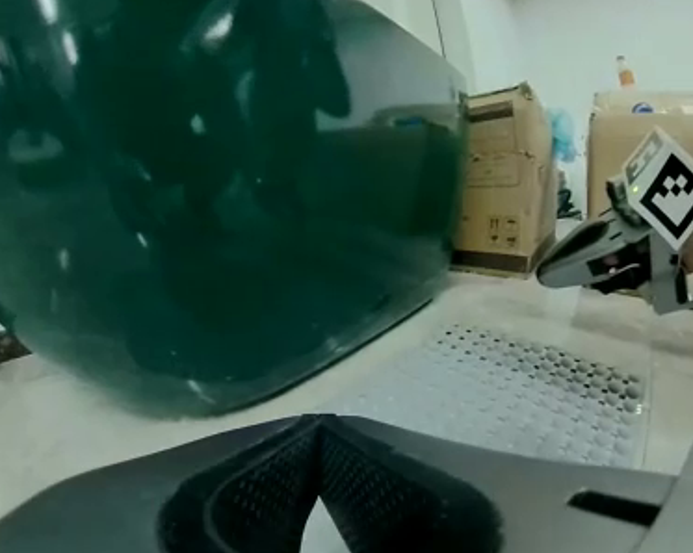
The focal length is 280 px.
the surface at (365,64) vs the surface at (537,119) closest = surface at (365,64)
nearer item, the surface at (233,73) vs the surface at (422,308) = surface at (233,73)
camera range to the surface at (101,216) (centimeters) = 19.1
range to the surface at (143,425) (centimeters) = 33.5
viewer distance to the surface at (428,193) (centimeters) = 53.5
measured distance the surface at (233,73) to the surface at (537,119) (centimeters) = 82.3
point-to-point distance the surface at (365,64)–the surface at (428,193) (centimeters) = 27.5
